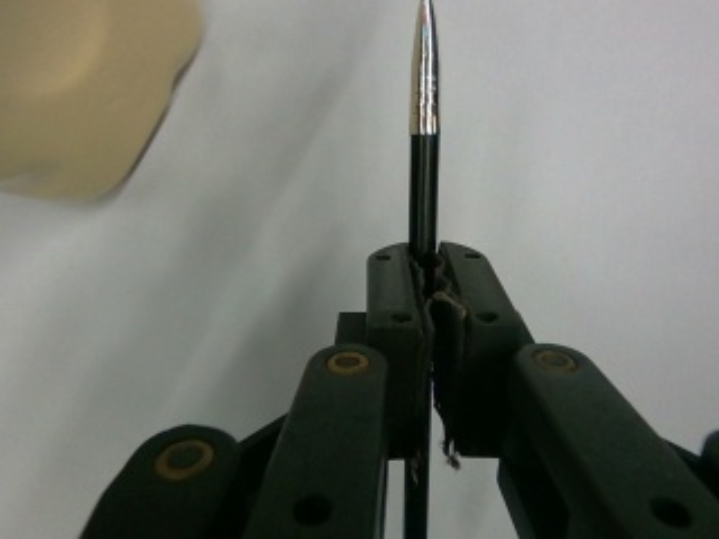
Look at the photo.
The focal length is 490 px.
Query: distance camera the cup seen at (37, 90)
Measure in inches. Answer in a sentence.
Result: It's about 4.4 in away.
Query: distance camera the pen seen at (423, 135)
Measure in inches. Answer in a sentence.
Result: It's about 4.0 in away.
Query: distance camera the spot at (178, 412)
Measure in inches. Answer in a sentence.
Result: It's about 6.5 in away.
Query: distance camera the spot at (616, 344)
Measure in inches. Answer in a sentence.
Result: It's about 6.1 in away.
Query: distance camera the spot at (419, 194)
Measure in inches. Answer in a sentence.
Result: It's about 4.1 in away.
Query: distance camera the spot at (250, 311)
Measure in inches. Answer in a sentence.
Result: It's about 6.5 in away.
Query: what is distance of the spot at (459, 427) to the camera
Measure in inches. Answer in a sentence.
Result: It's roughly 3.3 in from the lens.
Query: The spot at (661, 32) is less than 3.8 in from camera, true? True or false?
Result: false
